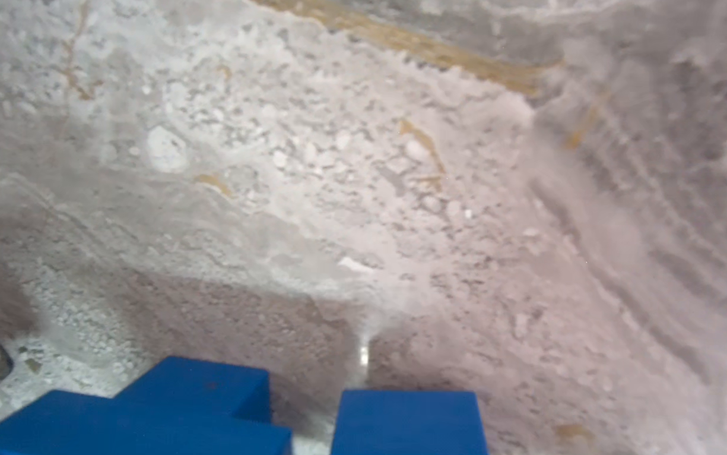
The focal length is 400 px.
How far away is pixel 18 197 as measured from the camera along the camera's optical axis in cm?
12.1

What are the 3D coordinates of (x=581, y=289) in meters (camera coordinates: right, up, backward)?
(0.049, -0.013, -0.085)

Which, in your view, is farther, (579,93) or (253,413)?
(253,413)

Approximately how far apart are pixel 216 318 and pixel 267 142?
47 millimetres

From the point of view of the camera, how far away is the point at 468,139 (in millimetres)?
86

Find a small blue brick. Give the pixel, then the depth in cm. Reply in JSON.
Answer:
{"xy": [408, 451], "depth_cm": 7.4}

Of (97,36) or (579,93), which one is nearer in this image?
(579,93)

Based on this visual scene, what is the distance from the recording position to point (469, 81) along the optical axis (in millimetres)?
83

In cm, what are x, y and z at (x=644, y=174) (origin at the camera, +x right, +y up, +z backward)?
(5.8, 1.0, -7.8)

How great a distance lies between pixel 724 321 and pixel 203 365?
0.129m

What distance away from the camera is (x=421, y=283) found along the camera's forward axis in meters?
0.095

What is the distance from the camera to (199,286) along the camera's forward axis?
0.111 meters

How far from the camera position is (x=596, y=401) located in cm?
8.9

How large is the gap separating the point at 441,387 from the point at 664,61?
81 millimetres

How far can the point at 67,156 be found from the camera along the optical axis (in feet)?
0.372

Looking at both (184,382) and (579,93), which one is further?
(184,382)

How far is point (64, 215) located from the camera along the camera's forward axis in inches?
4.64

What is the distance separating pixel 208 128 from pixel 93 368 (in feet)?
0.269
